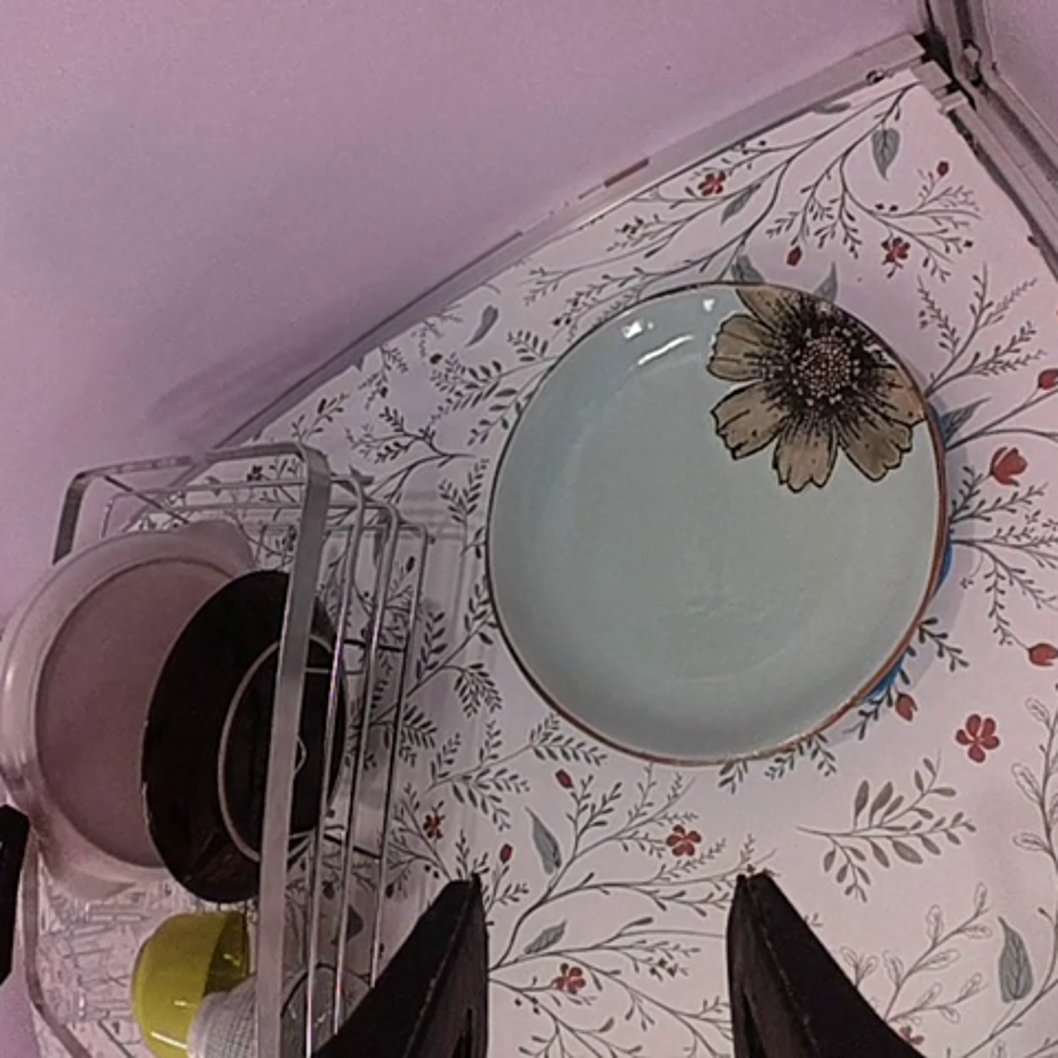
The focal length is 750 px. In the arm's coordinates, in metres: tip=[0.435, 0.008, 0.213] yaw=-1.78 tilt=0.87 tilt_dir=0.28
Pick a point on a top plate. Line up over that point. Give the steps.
Top plate: pixel (717, 508)
Spot straight below the gripper: (864, 792)
Gap right in the picture: about -0.047 m
Gap up in the picture: about 0.118 m
Picture right, in the arm's axes = (cos(yaw), sin(yaw)) = (cos(-1.78), sin(-1.78)) = (-0.208, -0.978)
Picture up, in the arm's axes = (-sin(yaw), cos(yaw)) = (0.978, -0.208)
Move = gap right * picture right + gap up * picture up = -0.047 * (-0.208, -0.978) + 0.118 * (0.978, -0.208) = (0.125, 0.021) m
Target = tip + move = (0.435, 0.008) + (0.125, 0.021) = (0.560, 0.029) m
Distance to move = sqrt(0.125^2 + 0.021^2) = 0.127 m
Lined up to begin with (within 0.02 m)? 0.127 >= 0.02, so no
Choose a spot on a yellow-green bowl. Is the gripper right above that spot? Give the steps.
Yellow-green bowl: pixel (192, 957)
Spot straight below the gripper: (864, 792)
Gap right in the picture: about -0.328 m
Gap up in the picture: about -0.103 m
Picture right, in the arm's axes = (cos(yaw), sin(yaw)) = (cos(-1.78), sin(-1.78)) = (-0.208, -0.978)
Picture up, in the arm's axes = (-sin(yaw), cos(yaw)) = (0.978, -0.208)
Move = gap right * picture right + gap up * picture up = -0.328 * (-0.208, -0.978) + (-0.103) * (0.978, -0.208) = (-0.033, 0.342) m
Target = tip + move = (0.435, 0.008) + (-0.033, 0.342) = (0.402, 0.350) m
Distance to move = sqrt((-0.033)^2 + 0.342^2) = 0.344 m
Lined up (within 0.02 m)? 0.344 >= 0.02, so no
